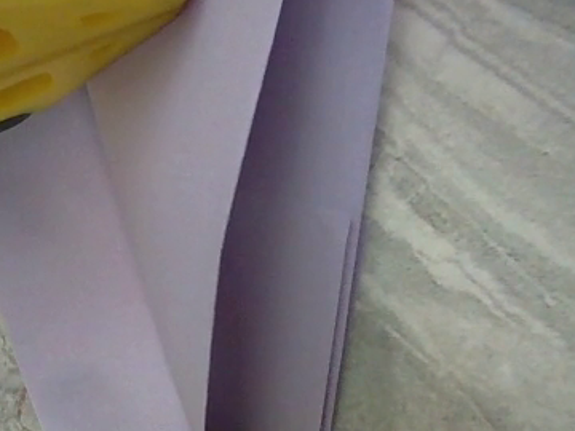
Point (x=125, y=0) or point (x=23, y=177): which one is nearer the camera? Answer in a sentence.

Pretty sure it's point (x=125, y=0).

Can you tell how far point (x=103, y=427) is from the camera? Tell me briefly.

Roughly 4.1 inches.

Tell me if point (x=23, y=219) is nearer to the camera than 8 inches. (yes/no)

yes

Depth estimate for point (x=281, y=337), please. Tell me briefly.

About 3.5 inches from the camera.

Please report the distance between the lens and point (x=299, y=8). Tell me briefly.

Roughly 3.3 inches.

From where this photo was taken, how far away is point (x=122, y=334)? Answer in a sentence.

It's roughly 4.1 inches from the lens.

